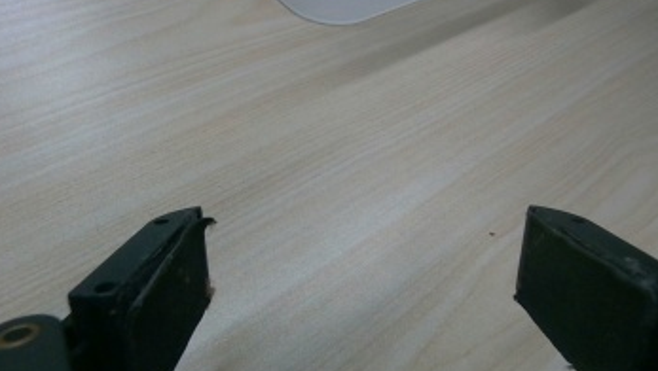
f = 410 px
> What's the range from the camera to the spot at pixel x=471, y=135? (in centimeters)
19.1
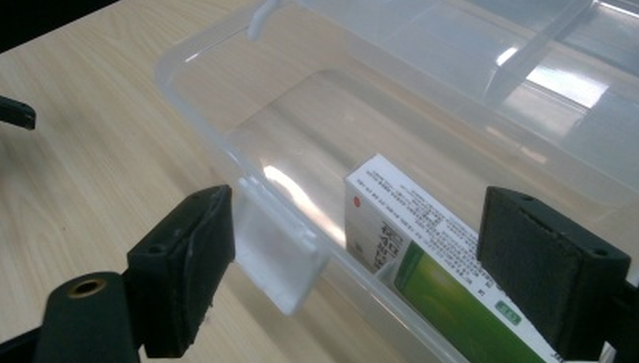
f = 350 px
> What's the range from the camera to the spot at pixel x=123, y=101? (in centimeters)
38.0
